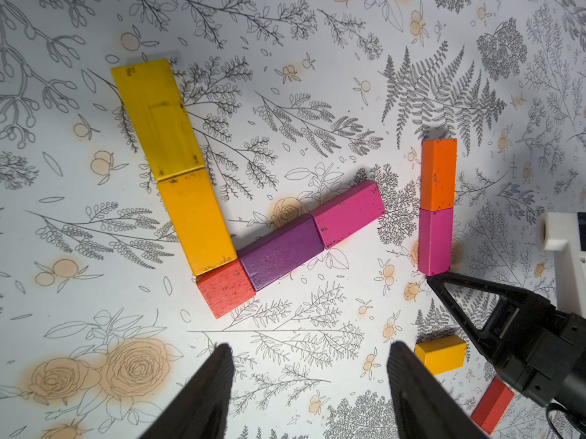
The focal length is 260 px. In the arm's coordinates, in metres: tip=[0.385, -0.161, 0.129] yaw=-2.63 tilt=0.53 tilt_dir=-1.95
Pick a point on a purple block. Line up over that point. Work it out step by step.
Purple block: pixel (271, 256)
Where the gripper would land: (251, 265)
Error right in the picture ~ 0.015 m
Error up in the picture ~ 0.006 m
Picture right, in the arm's axes = (cos(yaw), sin(yaw)) = (cos(-2.63), sin(-2.63)) = (-0.872, -0.490)
Picture up, in the arm's axes = (-sin(yaw), cos(yaw)) = (0.490, -0.872)
Move = error right * picture right + error up * picture up = 0.015 * (-0.872, -0.490) + 0.006 * (0.490, -0.872) = (-0.010, -0.013) m
New position = tip + move = (0.385, -0.161) + (-0.010, -0.013) = (0.375, -0.174) m
Distance to move = sqrt((-0.010)**2 + (-0.013)**2) = 0.016 m
Lined up before moving (within 0.02 m)? 0.016 < 0.02, so yes
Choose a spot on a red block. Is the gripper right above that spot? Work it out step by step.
Red block: pixel (491, 407)
Where the gripper would land: (251, 265)
Error right in the picture ~ 0.298 m
Error up in the picture ~ -0.223 m
Picture right, in the arm's axes = (cos(yaw), sin(yaw)) = (cos(-2.63), sin(-2.63)) = (-0.872, -0.490)
Picture up, in the arm's axes = (-sin(yaw), cos(yaw)) = (0.490, -0.872)
Move = error right * picture right + error up * picture up = 0.298 * (-0.872, -0.490) + (-0.223) * (0.490, -0.872) = (-0.369, 0.048) m
New position = tip + move = (0.385, -0.161) + (-0.369, 0.048) = (0.016, -0.113) m
Distance to move = sqrt((-0.369)**2 + 0.048**2) = 0.372 m
Lined up (within 0.02 m)? 0.372 >= 0.02, so no
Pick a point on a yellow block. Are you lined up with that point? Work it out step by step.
Yellow block: pixel (187, 192)
Where the gripper would land: (251, 265)
Error right in the picture ~ -0.037 m
Error up in the picture ~ 0.051 m
Picture right, in the arm's axes = (cos(yaw), sin(yaw)) = (cos(-2.63), sin(-2.63)) = (-0.872, -0.490)
Picture up, in the arm's axes = (-sin(yaw), cos(yaw)) = (0.490, -0.872)
Move = error right * picture right + error up * picture up = -0.037 * (-0.872, -0.490) + 0.051 * (0.490, -0.872) = (0.057, -0.026) m
New position = tip + move = (0.385, -0.161) + (0.057, -0.026) = (0.442, -0.187) m
Distance to move = sqrt(0.057**2 + (-0.026)**2) = 0.063 m
Lined up (within 0.02 m)? 0.063 >= 0.02, so no
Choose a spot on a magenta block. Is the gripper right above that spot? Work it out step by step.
Magenta block: pixel (353, 208)
Where the gripper would land: (251, 265)
Error right in the picture ~ 0.082 m
Error up in the picture ~ 0.034 m
Picture right, in the arm's axes = (cos(yaw), sin(yaw)) = (cos(-2.63), sin(-2.63)) = (-0.872, -0.490)
Picture up, in the arm's axes = (-sin(yaw), cos(yaw)) = (0.490, -0.872)
Move = error right * picture right + error up * picture up = 0.082 * (-0.872, -0.490) + 0.034 * (0.490, -0.872) = (-0.055, -0.070) m
New position = tip + move = (0.385, -0.161) + (-0.055, -0.070) = (0.330, -0.231) m
Distance to move = sqrt((-0.055)**2 + (-0.070)**2) = 0.089 m
Lined up (within 0.02 m)? 0.089 >= 0.02, so no
